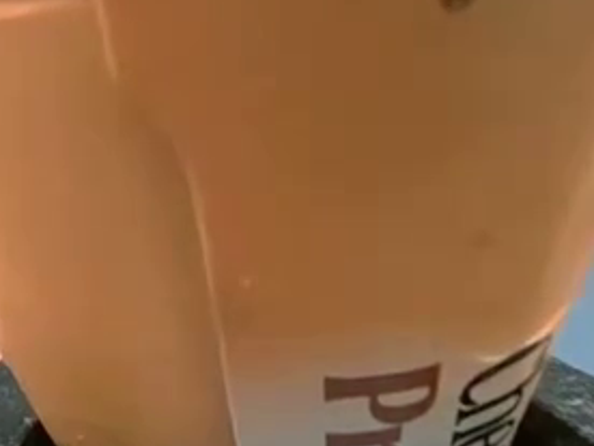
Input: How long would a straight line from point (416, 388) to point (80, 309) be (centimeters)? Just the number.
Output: 3
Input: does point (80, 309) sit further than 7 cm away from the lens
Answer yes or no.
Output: no
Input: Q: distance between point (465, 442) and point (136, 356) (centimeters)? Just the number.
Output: 3
